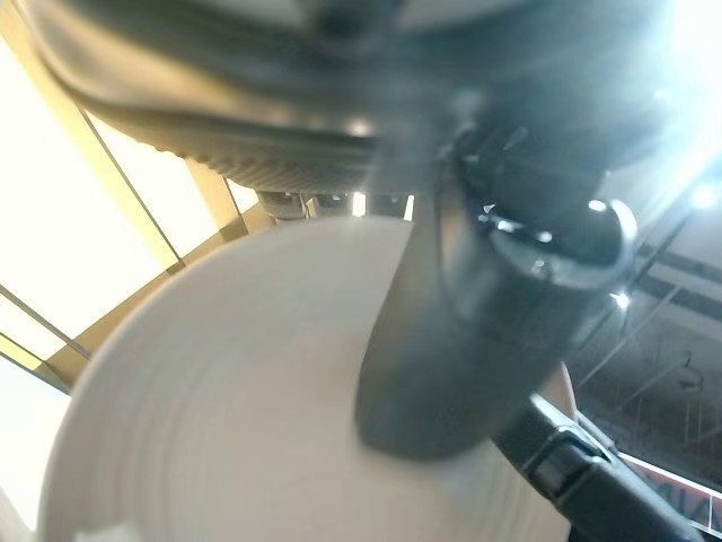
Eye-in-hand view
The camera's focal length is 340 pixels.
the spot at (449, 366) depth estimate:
0.053 m.
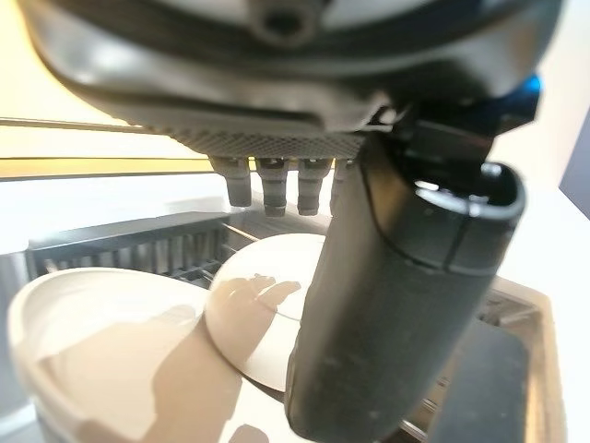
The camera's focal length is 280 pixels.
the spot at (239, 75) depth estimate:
0.050 m.
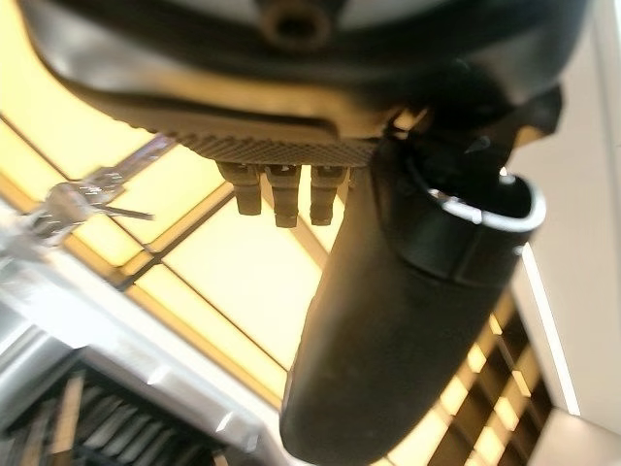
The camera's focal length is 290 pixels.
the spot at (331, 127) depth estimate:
0.061 m.
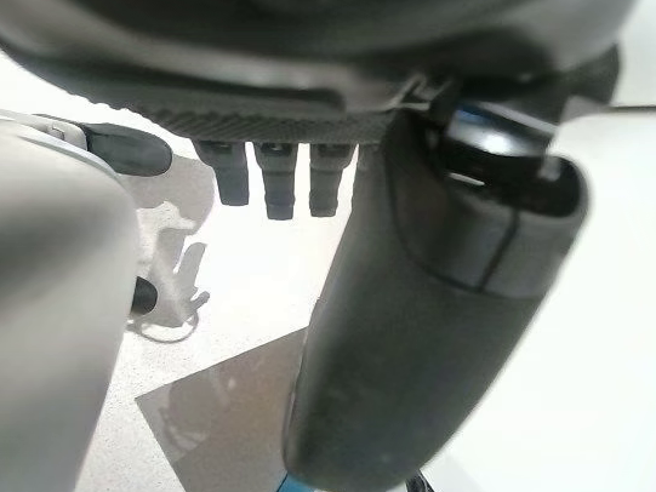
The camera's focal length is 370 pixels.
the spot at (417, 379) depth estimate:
0.058 m.
